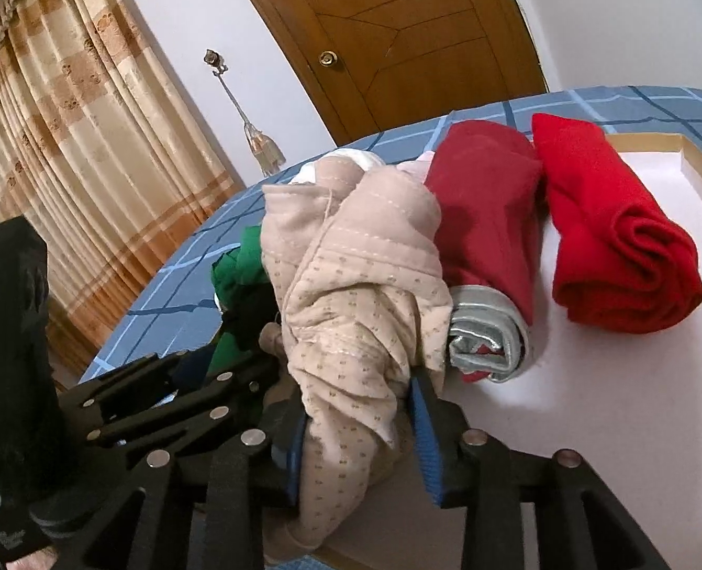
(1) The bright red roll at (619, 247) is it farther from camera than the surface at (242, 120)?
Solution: No
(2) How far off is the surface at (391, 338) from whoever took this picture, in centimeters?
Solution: 9.2 cm
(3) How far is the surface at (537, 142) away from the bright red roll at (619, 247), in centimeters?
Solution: 10.9 cm
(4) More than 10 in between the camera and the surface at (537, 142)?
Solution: No
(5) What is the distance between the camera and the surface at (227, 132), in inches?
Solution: 44.8 in
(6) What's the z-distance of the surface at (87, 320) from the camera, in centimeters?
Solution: 168.0 cm
